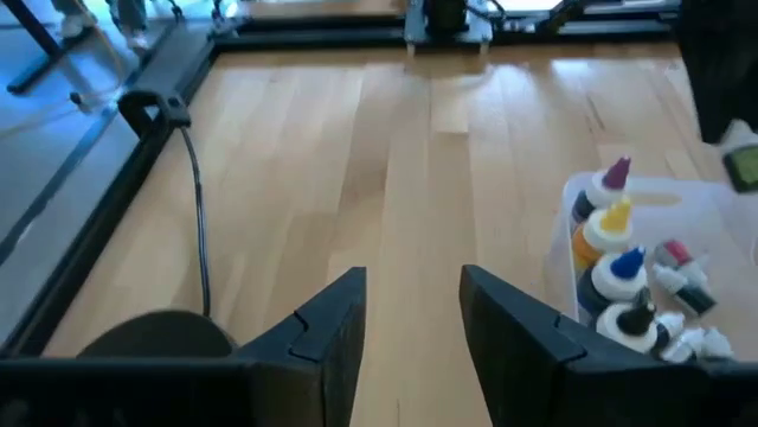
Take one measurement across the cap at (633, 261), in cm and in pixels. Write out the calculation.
True span ≈ 2.1 cm
Opposite edges: (615, 275), (644, 253)
Apparent span = √((644 − 615)² + (275 − 253)²) = 36 px
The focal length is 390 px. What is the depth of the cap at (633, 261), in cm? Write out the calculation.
Distance from the camera = focal length × true span ÷ apparent span = 390 × 2.1 ÷ 36 = 22.8 cm
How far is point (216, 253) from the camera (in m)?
0.389
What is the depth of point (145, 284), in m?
0.375
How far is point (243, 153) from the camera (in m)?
0.476
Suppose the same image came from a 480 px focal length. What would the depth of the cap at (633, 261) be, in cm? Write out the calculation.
Distance from the camera = focal length × true span ÷ apparent span = 480 × 2.1 ÷ 36 = 28.0 cm
